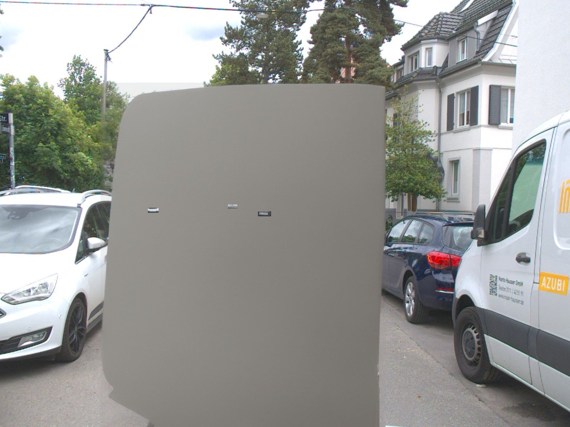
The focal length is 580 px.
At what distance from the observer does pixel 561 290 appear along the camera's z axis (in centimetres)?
396

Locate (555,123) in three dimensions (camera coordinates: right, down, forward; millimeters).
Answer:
(1993, -632, 4295)

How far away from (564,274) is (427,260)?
3976 mm

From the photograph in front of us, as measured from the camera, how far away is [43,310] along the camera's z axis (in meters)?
5.16

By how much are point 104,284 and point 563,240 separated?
4940 mm

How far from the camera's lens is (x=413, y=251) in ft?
28.2

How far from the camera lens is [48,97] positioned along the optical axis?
27.1 m

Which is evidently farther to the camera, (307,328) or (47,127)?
(47,127)

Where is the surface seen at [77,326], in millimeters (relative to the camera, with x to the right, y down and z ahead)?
(-2067, 1074, 5669)

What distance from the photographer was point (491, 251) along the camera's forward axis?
5.15 m

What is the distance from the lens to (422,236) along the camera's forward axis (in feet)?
28.1

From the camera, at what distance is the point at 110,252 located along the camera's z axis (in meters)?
7.02

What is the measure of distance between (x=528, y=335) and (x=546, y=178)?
1.14 meters

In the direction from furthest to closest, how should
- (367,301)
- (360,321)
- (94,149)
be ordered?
(94,149), (367,301), (360,321)

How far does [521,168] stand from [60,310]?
4.28m

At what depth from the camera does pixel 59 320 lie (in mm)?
5308

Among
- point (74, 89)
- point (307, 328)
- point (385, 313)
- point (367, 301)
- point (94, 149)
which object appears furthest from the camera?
point (74, 89)

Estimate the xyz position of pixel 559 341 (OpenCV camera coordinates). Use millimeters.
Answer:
(1840, 821, 3921)

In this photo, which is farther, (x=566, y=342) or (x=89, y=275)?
(x=89, y=275)

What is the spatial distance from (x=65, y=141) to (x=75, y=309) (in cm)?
2394

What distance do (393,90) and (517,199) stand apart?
29.9m

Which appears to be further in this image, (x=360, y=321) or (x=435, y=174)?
(x=435, y=174)

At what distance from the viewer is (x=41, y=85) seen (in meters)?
27.9
